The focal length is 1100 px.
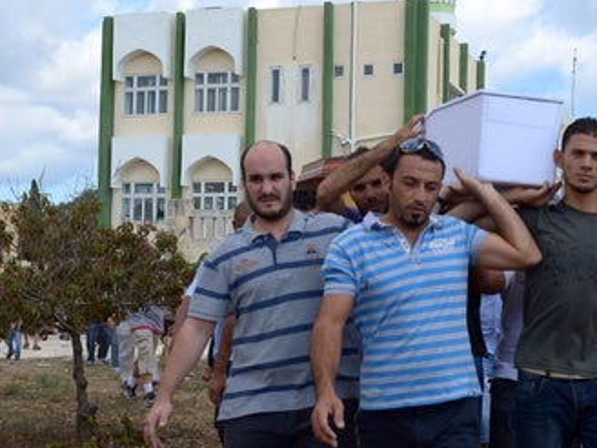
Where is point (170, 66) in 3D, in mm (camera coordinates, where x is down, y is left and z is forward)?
(-5272, 4263, 38392)

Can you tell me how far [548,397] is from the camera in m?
3.84

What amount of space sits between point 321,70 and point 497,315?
31.2 meters

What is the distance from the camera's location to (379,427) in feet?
12.2

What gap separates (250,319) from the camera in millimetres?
4046

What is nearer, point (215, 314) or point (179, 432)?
point (215, 314)

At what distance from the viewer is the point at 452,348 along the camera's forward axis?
145 inches

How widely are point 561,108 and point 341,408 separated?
1.55m

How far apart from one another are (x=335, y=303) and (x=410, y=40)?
31.9 metres

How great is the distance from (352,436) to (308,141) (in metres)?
33.2

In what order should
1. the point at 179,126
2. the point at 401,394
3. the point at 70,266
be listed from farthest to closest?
the point at 179,126, the point at 70,266, the point at 401,394

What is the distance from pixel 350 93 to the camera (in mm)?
35811

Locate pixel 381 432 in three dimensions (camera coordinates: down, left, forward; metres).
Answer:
(0.71, -0.28, 3.70)

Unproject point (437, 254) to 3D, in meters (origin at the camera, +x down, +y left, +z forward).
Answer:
(0.10, -0.48, 3.76)

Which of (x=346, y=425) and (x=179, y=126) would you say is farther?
(x=179, y=126)

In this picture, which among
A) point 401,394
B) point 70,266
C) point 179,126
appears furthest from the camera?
point 179,126

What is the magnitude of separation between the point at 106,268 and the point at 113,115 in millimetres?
32077

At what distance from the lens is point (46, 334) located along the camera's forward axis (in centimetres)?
811

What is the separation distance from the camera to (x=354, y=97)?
117 feet

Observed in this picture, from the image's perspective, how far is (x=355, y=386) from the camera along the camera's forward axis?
13.2 ft

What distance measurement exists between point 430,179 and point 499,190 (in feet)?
1.79

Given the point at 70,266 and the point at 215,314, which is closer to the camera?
the point at 215,314

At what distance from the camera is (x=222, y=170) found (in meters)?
38.4
